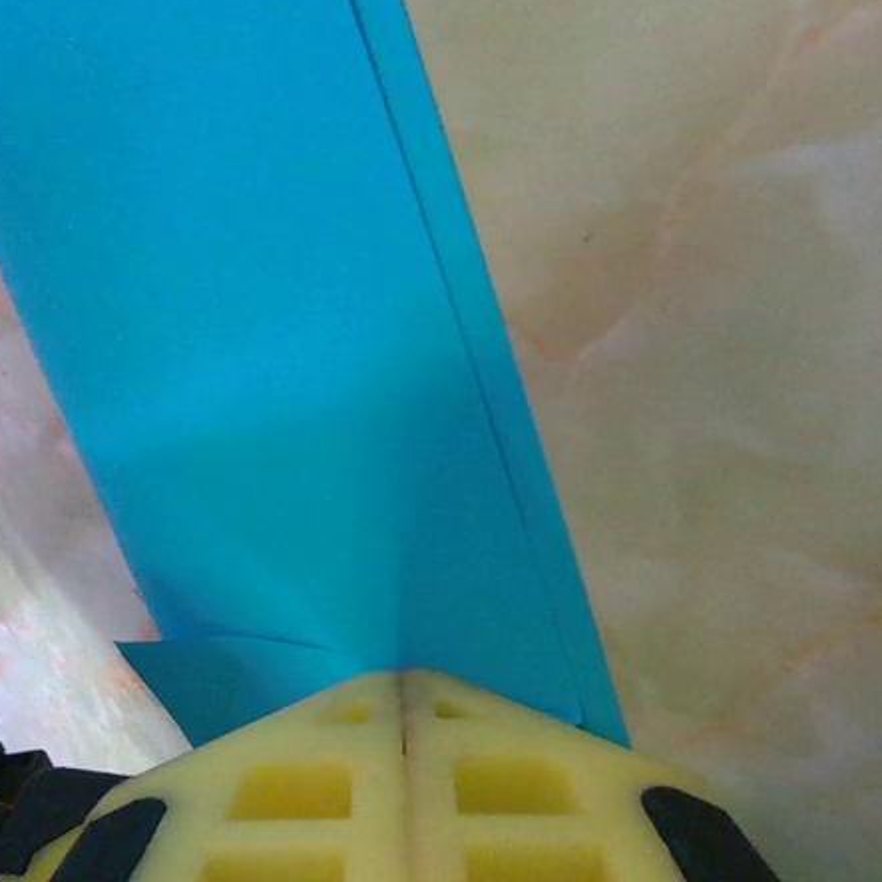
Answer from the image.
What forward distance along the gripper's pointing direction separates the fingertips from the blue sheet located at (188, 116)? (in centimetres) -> 1.8
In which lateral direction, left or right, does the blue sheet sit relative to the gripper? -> left
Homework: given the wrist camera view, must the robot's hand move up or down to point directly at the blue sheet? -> up
